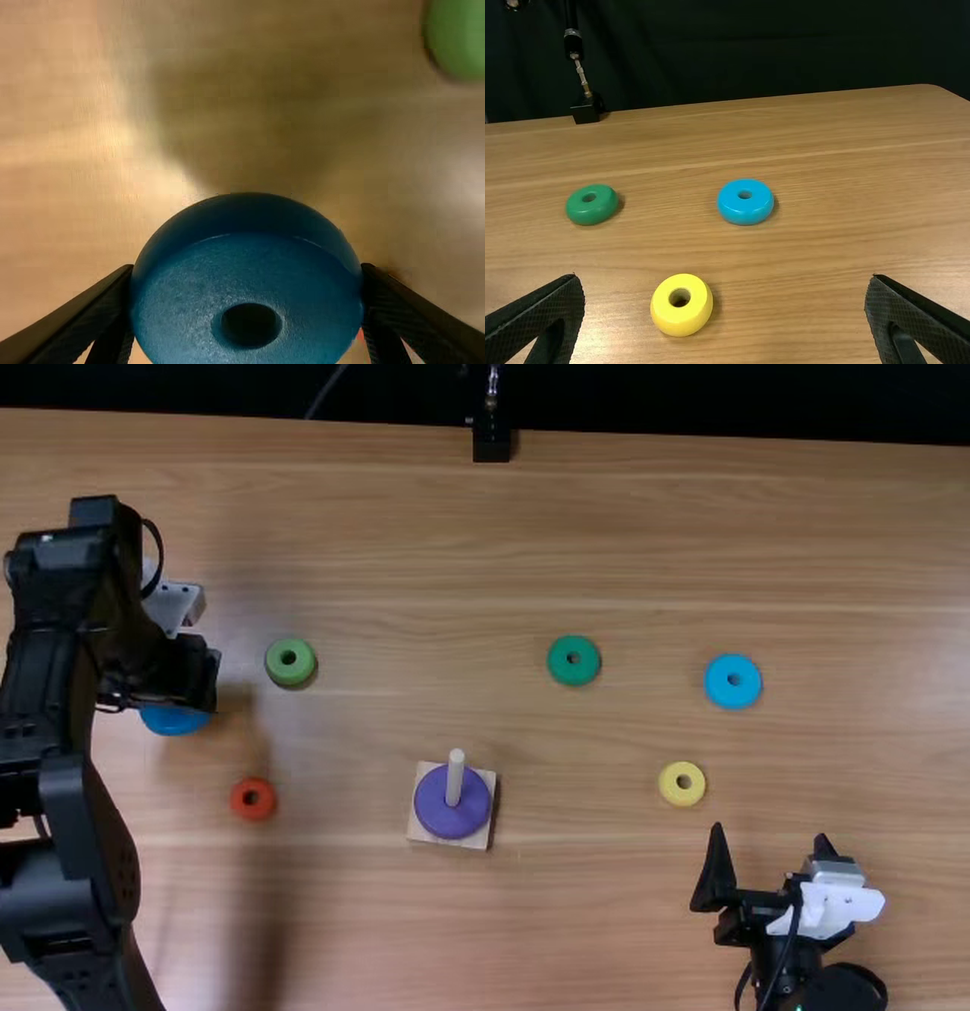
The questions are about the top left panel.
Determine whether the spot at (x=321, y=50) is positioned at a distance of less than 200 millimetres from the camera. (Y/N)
Y.
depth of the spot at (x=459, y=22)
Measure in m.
0.092 metres.
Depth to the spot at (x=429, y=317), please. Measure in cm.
6.0 centimetres.
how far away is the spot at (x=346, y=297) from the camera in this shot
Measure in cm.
7.5 centimetres.
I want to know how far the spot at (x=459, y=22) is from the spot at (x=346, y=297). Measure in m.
0.091 metres.
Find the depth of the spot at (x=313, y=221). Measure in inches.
3.1 inches.
